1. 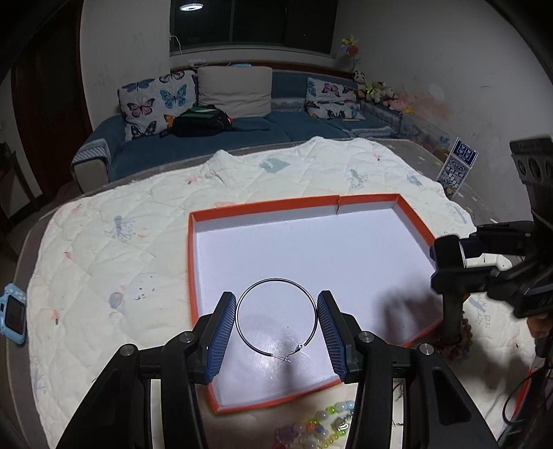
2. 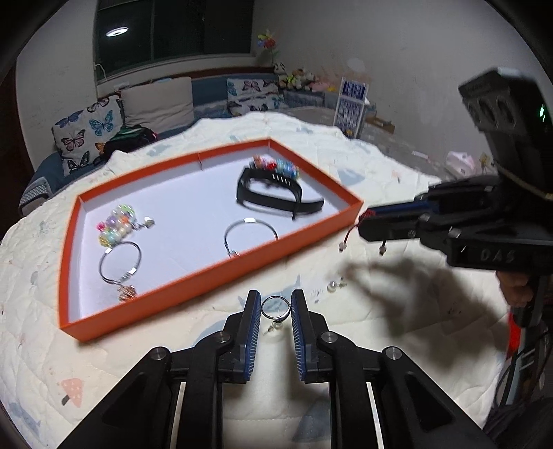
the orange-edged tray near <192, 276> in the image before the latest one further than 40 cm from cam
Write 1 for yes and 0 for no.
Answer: 0
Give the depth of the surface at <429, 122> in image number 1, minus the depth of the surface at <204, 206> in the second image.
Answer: 115.3 cm
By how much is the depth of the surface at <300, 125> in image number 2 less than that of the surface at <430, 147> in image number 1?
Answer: 85.6 cm
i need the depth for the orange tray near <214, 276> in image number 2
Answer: about 14.4 cm
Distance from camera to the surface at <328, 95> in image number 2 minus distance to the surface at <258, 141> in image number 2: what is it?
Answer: about 129.0 cm
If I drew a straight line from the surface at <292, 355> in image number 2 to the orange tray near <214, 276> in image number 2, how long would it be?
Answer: about 7.7 cm
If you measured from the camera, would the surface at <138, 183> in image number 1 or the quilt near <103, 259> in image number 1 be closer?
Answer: the quilt near <103, 259> in image number 1
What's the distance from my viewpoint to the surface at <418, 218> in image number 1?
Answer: about 25.6 cm
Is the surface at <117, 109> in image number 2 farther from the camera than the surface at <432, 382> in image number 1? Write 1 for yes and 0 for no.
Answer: 1
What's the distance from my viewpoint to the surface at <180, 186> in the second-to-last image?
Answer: about 29.0 cm
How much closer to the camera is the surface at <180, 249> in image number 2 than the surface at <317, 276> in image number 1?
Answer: 3.4 cm
